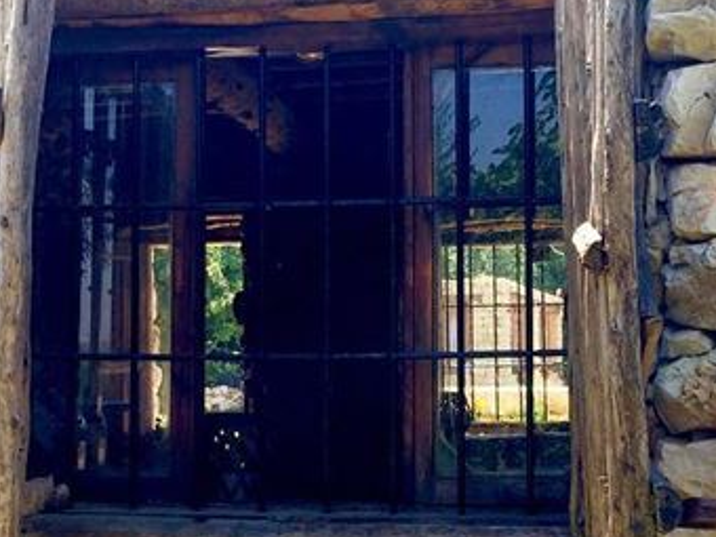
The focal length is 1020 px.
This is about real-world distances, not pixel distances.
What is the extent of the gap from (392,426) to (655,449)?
622mm

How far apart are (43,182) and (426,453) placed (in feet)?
4.07

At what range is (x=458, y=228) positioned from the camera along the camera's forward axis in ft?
8.41

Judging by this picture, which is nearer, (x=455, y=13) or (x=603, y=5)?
(x=603, y=5)

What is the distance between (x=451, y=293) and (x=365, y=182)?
0.41 m

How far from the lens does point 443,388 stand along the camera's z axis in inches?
102

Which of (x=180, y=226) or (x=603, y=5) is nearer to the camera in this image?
(x=603, y=5)

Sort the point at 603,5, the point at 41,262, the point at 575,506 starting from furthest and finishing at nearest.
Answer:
the point at 41,262 > the point at 575,506 > the point at 603,5

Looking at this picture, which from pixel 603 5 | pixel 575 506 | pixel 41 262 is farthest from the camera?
pixel 41 262

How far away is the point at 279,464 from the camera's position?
2699 mm

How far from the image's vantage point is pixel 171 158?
275cm

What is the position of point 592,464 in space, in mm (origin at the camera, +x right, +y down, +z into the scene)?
(463, 387, 2009)

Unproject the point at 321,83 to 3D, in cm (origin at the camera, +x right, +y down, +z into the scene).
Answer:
(-10, -51, 284)

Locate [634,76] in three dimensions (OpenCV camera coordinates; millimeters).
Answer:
(572, -395, 2120)

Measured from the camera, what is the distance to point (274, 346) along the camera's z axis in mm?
2732

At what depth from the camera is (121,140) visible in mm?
2791

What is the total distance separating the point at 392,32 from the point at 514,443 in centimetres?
108

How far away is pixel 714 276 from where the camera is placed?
7.31 ft

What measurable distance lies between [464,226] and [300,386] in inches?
24.1

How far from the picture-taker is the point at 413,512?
8.13 ft

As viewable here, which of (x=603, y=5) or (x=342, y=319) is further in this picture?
(x=342, y=319)

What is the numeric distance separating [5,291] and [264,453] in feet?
2.63

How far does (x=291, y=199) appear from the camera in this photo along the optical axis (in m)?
2.80
